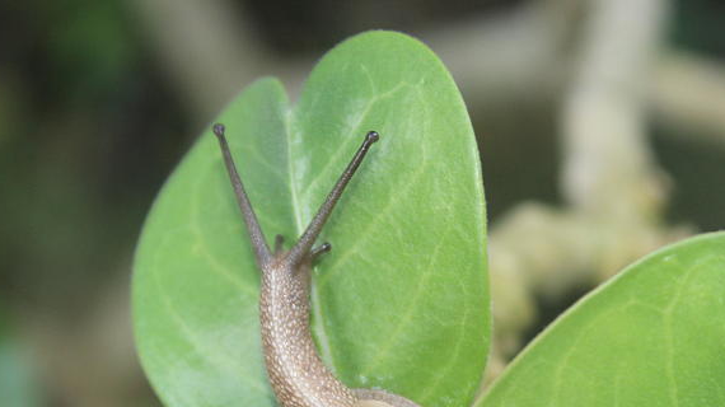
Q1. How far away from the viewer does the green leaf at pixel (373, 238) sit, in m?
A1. around 0.138 m

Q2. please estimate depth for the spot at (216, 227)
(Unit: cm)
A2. around 14.5 cm

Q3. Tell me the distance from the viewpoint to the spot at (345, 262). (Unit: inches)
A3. around 5.5 in

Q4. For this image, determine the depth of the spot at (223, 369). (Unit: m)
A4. around 0.143 m

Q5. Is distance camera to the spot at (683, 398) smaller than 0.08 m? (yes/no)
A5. no

